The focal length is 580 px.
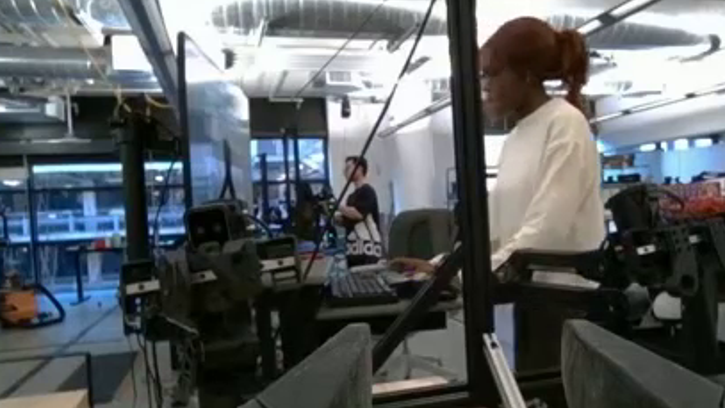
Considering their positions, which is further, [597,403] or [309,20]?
[309,20]

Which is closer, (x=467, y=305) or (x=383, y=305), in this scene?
(x=467, y=305)

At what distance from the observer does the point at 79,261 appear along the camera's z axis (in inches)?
172.47

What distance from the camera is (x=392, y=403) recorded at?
0.83m

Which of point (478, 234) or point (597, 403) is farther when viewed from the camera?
point (478, 234)

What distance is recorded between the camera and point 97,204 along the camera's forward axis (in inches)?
176.84

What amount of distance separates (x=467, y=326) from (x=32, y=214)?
14.324ft

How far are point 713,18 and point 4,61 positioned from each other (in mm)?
4548

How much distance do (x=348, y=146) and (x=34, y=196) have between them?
7.630ft

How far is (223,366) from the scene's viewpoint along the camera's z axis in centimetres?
73.3

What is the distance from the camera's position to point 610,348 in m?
0.09

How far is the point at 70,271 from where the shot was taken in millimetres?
4407

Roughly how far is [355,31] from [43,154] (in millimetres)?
2509

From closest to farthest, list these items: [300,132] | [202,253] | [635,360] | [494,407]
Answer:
[635,360], [202,253], [494,407], [300,132]

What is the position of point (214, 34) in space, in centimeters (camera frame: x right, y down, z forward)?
(-89.3, -102.8, 366.8)

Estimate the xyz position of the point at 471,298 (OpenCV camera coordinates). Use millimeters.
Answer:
(162, 140, 839)

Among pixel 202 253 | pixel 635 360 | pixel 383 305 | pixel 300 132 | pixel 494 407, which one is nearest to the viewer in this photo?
pixel 635 360

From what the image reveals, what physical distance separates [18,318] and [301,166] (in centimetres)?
218.9

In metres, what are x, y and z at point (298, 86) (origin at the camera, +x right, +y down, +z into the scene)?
(-0.475, -0.888, 4.503)

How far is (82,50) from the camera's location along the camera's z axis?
12.318 ft

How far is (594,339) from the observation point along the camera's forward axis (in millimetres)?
90

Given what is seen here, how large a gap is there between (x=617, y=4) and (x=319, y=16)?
1886 mm

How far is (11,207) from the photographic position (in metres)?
4.37
